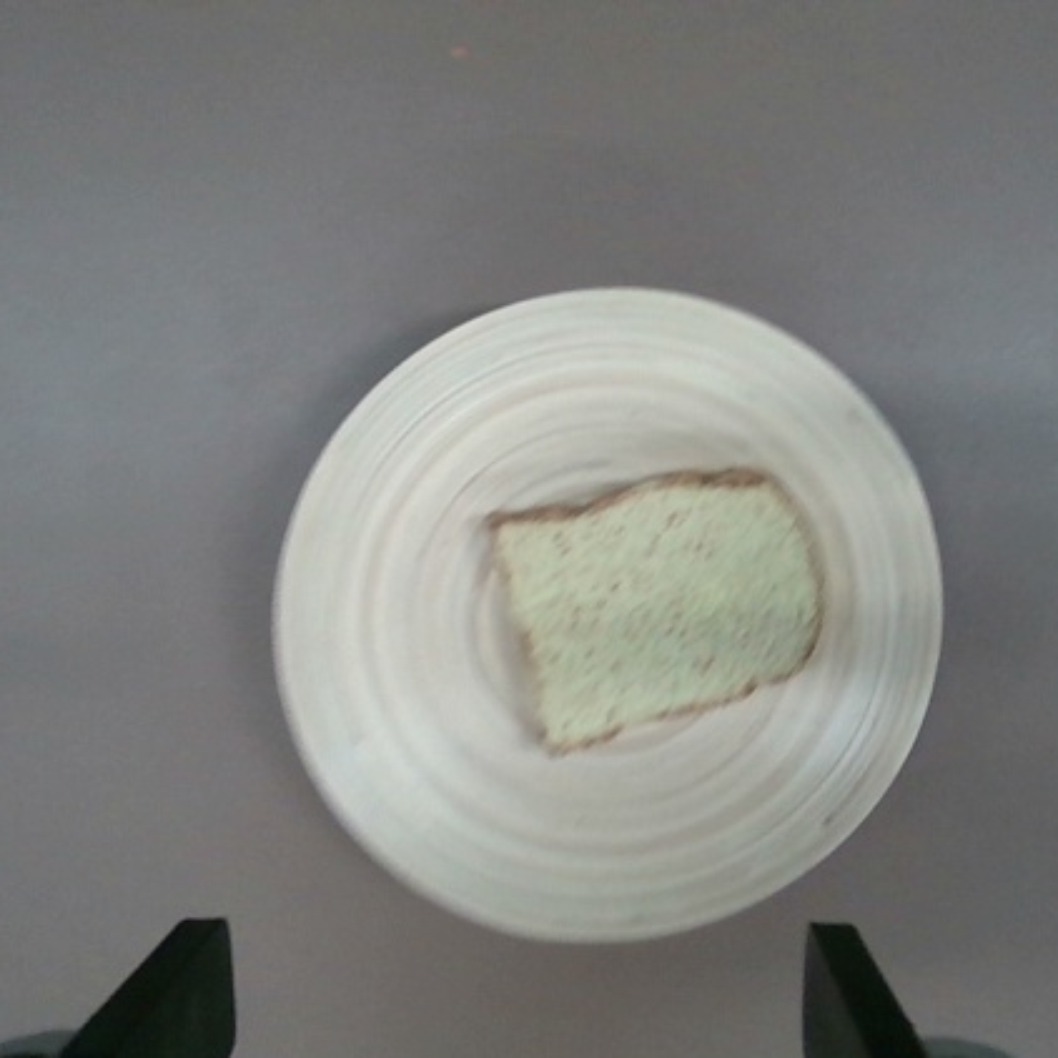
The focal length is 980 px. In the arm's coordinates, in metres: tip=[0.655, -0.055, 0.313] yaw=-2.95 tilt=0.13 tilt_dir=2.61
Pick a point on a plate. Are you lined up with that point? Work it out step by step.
Plate: at (567, 394)
Spot straight below the gripper: (496, 634)
Error right in the image ≈ 0.035 m
Error up in the image ≈ 0.111 m
Image right, in the arm's axes = (cos(yaw), sin(yaw)) = (cos(-2.95), sin(-2.95)) = (-0.982, -0.190)
Image up, in the arm's axes = (-sin(yaw), cos(yaw)) = (0.190, -0.982)
Move = error right × image right + error up × image up = 0.035 × (-0.982, -0.190) + 0.111 × (0.190, -0.982) = (-0.013, -0.116) m
New position = tip + move = (0.655, -0.055) + (-0.013, -0.116) = (0.642, -0.171) m
Length of the move = √((-0.013)² + (-0.116)²) = 0.117 m
Lined up (within 0.02 m)? 0.117 ≥ 0.02, so no
